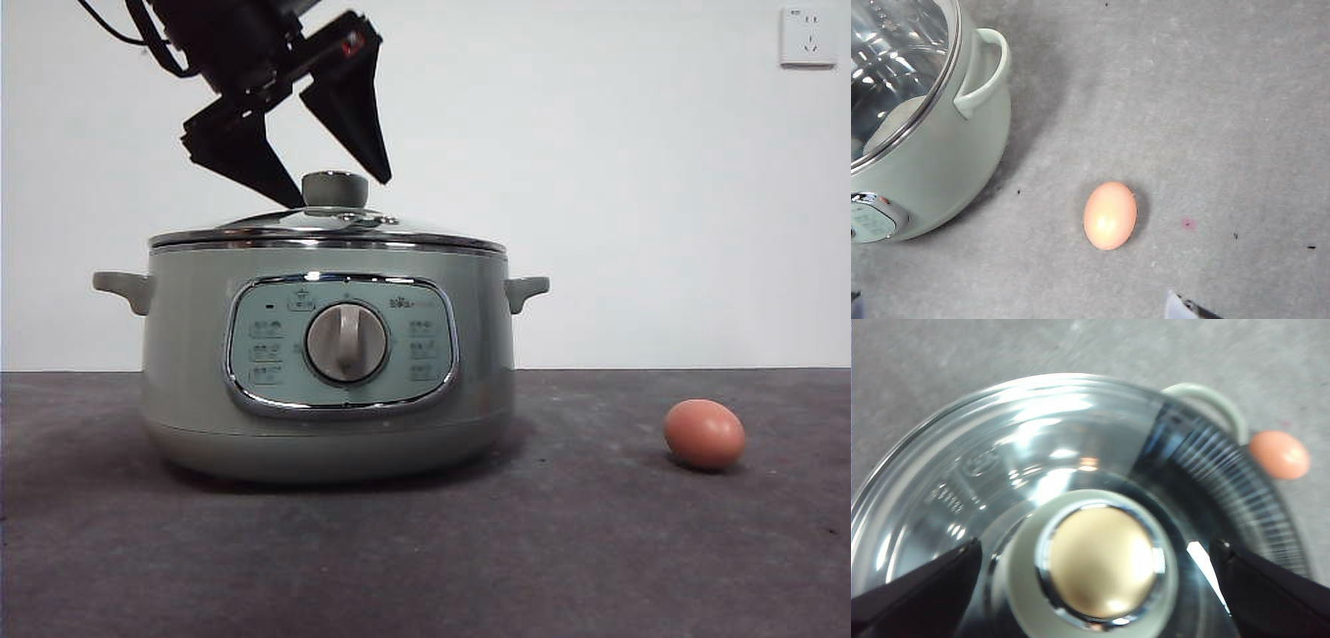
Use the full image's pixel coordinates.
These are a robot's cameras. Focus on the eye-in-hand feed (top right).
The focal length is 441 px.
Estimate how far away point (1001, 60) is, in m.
0.341
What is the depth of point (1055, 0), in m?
0.518
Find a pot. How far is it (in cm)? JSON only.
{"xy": [949, 171], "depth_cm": 37.2}
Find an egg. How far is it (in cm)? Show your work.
Position in the image: (1108, 215)
Edge pixels: (1110, 181), (1110, 249)
Apparent span = 249 - 181 = 68 px
Real span: about 5.7 cm
Distance = focal length * real span / apparent span = 441 * 5.7 / 68 = 37.0 cm
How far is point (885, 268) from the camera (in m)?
0.447
